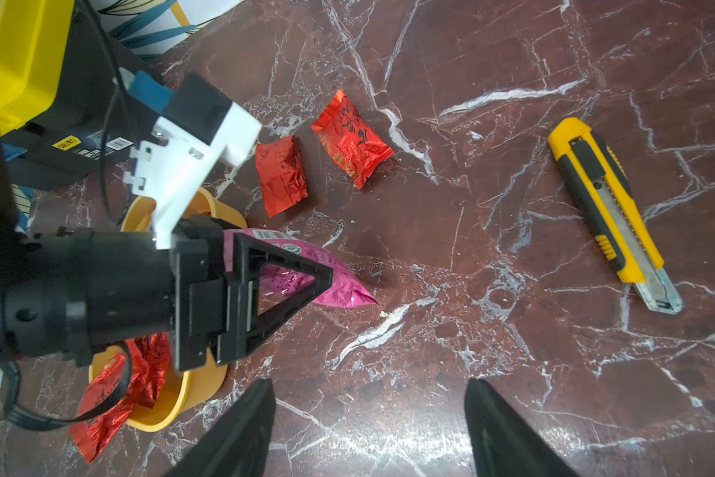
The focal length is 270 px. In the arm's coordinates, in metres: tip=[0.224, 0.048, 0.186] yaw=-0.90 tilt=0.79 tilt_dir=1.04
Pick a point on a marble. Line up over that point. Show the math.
Marble: at (448, 355)
Where the gripper would land: (432, 343)
Gap right in the picture ~ 0.014 m
Gap up in the picture ~ -0.010 m
Picture right, in the arm's axes = (cos(yaw), sin(yaw)) = (cos(-0.90), sin(-0.90)) = (0.622, -0.783)
Picture up, in the arm's axes = (-sin(yaw), cos(yaw)) = (0.783, 0.622)
Move = gap right * picture right + gap up * picture up = 0.014 * (0.622, -0.783) + (-0.010) * (0.783, 0.622) = (0.001, -0.017) m
Goal = tip + move = (0.224, 0.048) + (0.001, -0.017) = (0.225, 0.031) m
Length of the move = sqrt(0.001**2 + (-0.017)**2) = 0.017 m
Lined up to begin with (within 0.02 m)? 0.017 < 0.02, so yes
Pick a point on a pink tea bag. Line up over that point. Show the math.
Pink tea bag: at (347, 289)
Where the gripper would land: (432, 343)
Gap right in the picture ~ -0.063 m
Gap up in the picture ~ 0.044 m
Picture right, in the arm's axes = (cos(yaw), sin(yaw)) = (cos(-0.90), sin(-0.90)) = (0.622, -0.783)
Picture up, in the arm's axes = (-sin(yaw), cos(yaw)) = (0.783, 0.622)
Move = gap right * picture right + gap up * picture up = -0.063 * (0.622, -0.783) + 0.044 * (0.783, 0.622) = (-0.005, 0.077) m
Goal = tip + move = (0.224, 0.048) + (-0.005, 0.077) = (0.219, 0.125) m
Length of the move = sqrt((-0.005)**2 + 0.077**2) = 0.077 m
Lined up to begin with (within 0.02 m)? 0.077 >= 0.02, so no
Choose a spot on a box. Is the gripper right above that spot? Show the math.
Box: at (184, 397)
Where the gripper would land: (432, 343)
Gap right in the picture ~ -0.235 m
Gap up in the picture ~ -0.052 m
Picture right, in the arm's axes = (cos(yaw), sin(yaw)) = (cos(-0.90), sin(-0.90)) = (0.622, -0.783)
Picture up, in the arm's axes = (-sin(yaw), cos(yaw)) = (0.783, 0.622)
Move = gap right * picture right + gap up * picture up = -0.235 * (0.622, -0.783) + (-0.052) * (0.783, 0.622) = (-0.187, 0.152) m
Goal = tip + move = (0.224, 0.048) + (-0.187, 0.152) = (0.037, 0.200) m
Length of the move = sqrt((-0.187)**2 + 0.152**2) = 0.241 m
Lined up (within 0.02 m)? 0.241 >= 0.02, so no
